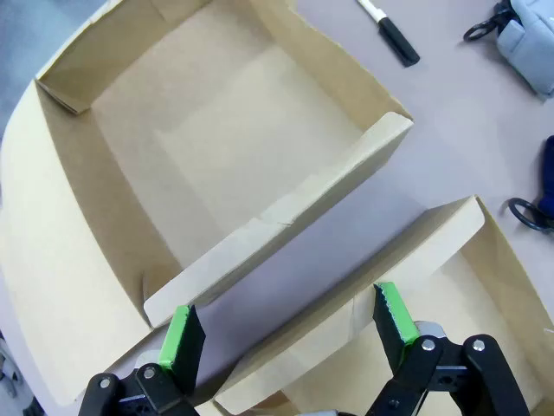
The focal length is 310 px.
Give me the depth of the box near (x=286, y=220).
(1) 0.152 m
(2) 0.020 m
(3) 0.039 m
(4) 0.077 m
(1)

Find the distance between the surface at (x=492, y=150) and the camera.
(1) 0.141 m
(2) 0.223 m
(2)

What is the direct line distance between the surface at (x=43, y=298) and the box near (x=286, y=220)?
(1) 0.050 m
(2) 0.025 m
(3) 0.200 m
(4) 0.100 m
(3)

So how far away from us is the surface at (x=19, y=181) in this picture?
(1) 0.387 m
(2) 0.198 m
(2)

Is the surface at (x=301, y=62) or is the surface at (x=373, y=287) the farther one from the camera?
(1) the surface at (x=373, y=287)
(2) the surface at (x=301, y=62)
(2)

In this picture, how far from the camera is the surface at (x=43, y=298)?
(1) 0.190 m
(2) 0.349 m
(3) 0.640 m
(1)

